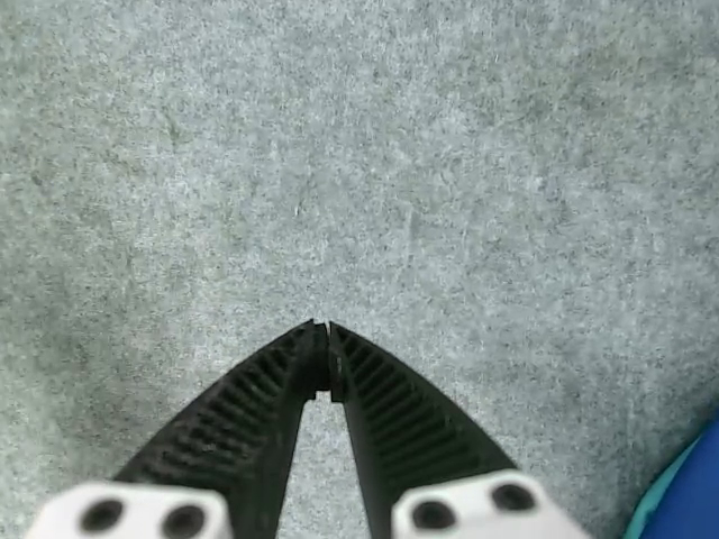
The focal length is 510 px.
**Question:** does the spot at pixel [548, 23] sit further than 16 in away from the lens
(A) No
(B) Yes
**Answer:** A

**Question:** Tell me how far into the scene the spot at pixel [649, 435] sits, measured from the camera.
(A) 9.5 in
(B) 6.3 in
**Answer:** A

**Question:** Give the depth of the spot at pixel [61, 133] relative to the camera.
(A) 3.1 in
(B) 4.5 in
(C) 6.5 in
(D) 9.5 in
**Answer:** D

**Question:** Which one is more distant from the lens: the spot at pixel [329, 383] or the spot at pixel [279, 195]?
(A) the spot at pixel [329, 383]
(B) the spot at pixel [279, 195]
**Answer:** B

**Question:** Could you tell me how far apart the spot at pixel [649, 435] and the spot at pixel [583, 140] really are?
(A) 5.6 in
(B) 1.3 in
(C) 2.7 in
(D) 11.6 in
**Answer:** A

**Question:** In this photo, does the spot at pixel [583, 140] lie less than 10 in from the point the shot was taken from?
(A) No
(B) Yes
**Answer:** B

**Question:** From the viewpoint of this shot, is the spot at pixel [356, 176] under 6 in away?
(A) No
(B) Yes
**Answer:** A

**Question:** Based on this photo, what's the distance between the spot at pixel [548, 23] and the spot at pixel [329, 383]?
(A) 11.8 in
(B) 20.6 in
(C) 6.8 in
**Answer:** C

